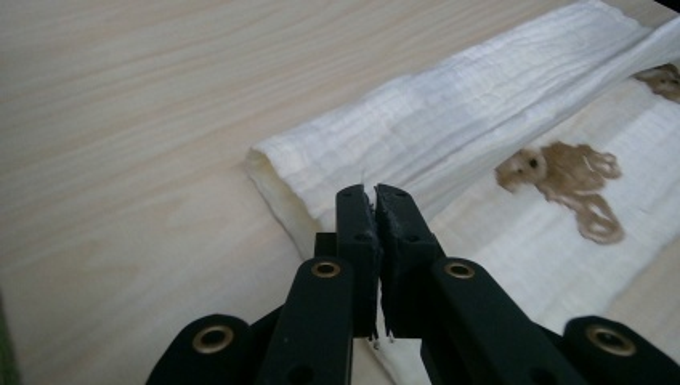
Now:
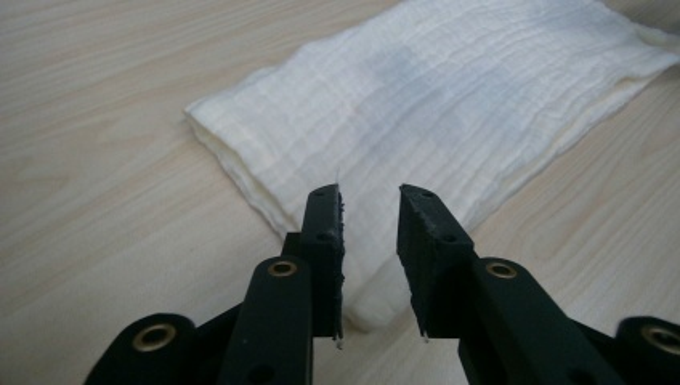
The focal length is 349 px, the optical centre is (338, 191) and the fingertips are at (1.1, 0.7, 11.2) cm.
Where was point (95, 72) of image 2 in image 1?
[163, 141]
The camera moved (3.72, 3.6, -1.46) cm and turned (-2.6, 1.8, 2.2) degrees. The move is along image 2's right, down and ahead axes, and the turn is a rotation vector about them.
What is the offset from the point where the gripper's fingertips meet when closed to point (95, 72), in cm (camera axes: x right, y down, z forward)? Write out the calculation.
Match in image 1: (163, 141)
Lens distortion: small
Without the rotation = (163, 141) rotated by (2.6, -1.8, -2.2) degrees = (146, 131)
Parallax in y = 131 - 72 = 59 px
Pixels from centre = 131 - 191 = -60 px
Depth = (focal length × move down - pixels from centre × move ahead) / parallax = (349 × 3.6 - (-60) × (-1.46)) / 59 = (1256.4 - 87.6) / 59 = 1168.8 / 59 = 19.8 cm
Right of the camera ≈ -14.0 cm
Down from the camera ≈ -6.8 cm
From the fingertips = (right, down, depth) - fingertips = (-14.0, -6.8, 19.8) - (1.1, 0.7, 11.2) = (-15.1, -7.5, 8.6) cm
Would the fingertips close on that exact spot? no
